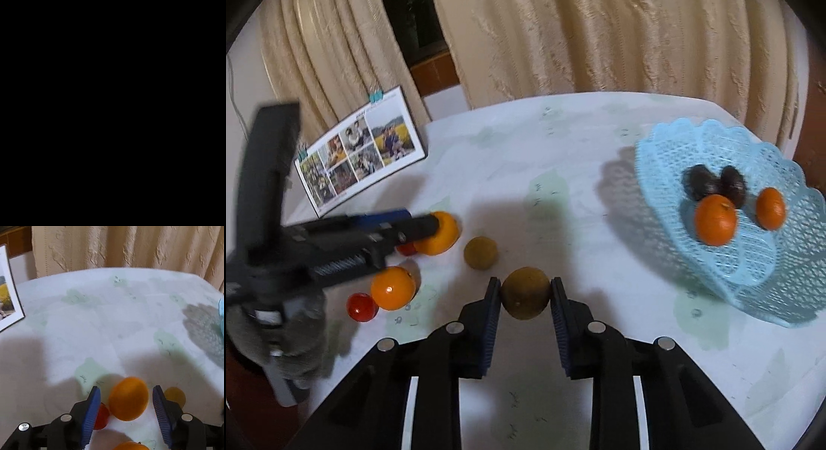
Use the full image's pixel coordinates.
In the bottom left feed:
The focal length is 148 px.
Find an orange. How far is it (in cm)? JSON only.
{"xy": [128, 398], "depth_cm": 12.4}
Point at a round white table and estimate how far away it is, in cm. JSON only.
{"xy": [92, 328], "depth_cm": 21.6}
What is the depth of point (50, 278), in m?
0.262
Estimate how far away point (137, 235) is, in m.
0.493
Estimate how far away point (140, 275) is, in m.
0.353
